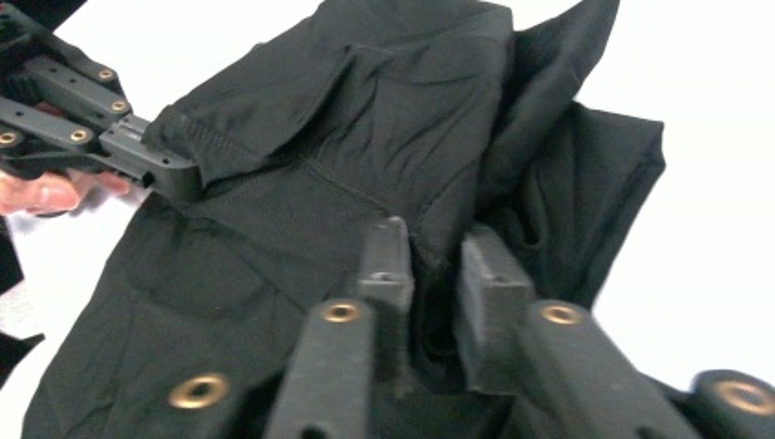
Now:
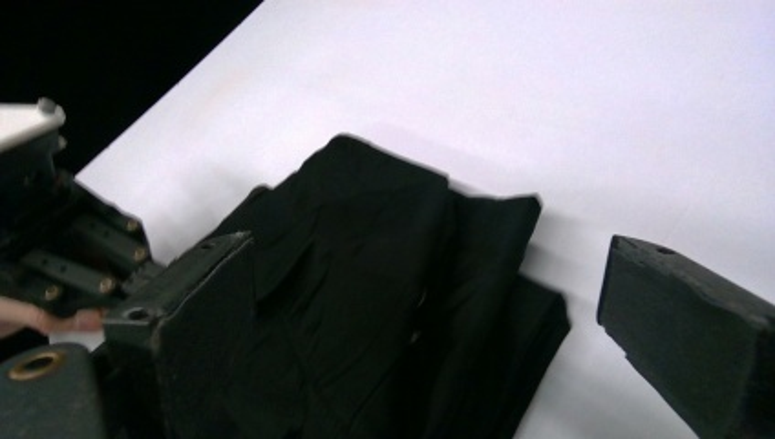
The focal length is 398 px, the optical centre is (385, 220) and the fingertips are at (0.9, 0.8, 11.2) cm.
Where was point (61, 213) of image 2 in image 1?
[8, 49]
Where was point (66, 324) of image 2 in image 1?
[31, 193]
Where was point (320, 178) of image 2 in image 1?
[345, 17]
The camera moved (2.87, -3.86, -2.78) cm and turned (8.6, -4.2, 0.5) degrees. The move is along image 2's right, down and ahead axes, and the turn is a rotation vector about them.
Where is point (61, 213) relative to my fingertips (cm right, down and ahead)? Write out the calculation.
Match in image 1: (8, 49)
Lens distortion: small
With the camera's turn undone = (8, 49) rotated by (-8.6, 4.2, -0.5) degrees = (75, 127)
Shift in y = 127 - 213 = -86 px
Pixels from centre = 127 - 220 = -93 px
Depth = (focal length × move down - pixels from centre × move ahead) / shift = (398 × (-3.86) - (-93) × (-2.78)) / (-86) = (-1536.28 - 258.54) / (-86) = -1794.82 / (-86) = 20.9 cm
Right of the camera ≈ -17.3 cm
Down from the camera ≈ -0.4 cm
From the fingertips = (right, down, depth) - fingertips = (-17.3, -0.4, 20.9) - (0.9, 0.8, 11.2) = (-18.2, -1.2, 9.7) cm
Between the fingers? no
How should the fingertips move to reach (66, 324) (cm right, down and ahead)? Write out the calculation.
Match in image 1: (31, 193)
Lens distortion: small
With the camera's turn undone = (31, 193) rotated by (-8.6, 4.2, -0.5) degrees = (80, 256)
Shift in y = 256 - 324 = -68 px
Pixels from centre = 256 - 220 = 36 px
Depth = (focal length × move down - pixels from centre × move ahead) / shift = (398 × (-3.86) - 36 × (-2.78)) / (-68) = (-1536.28 - (-100.08)) / (-68) = -1436.2 / (-68) = 21.1 cm
Right of the camera ≈ -17.1 cm
Down from the camera ≈ 5.6 cm
From the fingertips = (right, down, depth) - fingertips = (-17.1, 5.6, 21.1) - (0.9, 0.8, 11.2) = (-18.0, 4.8, 9.9) cm
Between the fingers? no
